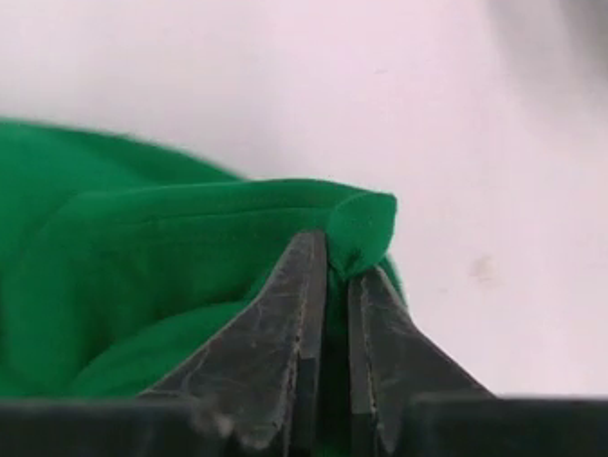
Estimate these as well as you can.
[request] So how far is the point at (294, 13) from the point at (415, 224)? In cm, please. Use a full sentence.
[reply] From the point at (294, 13) to the point at (415, 224) it is 10.7 centimeters.
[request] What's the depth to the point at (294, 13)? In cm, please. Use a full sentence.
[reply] From the lens, the point at (294, 13) is about 34.0 centimeters away.
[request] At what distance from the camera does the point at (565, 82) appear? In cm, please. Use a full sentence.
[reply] The camera sees the point at (565, 82) at a depth of 36.2 centimeters.
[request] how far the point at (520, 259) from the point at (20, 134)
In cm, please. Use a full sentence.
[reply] The Euclidean distance from the point at (520, 259) to the point at (20, 134) measures 20.6 centimeters.
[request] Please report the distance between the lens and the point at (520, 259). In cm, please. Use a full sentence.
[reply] The point at (520, 259) is at a depth of 33.4 centimeters.
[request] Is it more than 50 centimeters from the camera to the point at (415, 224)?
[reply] No
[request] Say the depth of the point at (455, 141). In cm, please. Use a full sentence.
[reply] From the lens, the point at (455, 141) is about 34.1 centimeters away.
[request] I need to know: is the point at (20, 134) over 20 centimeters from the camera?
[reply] Yes
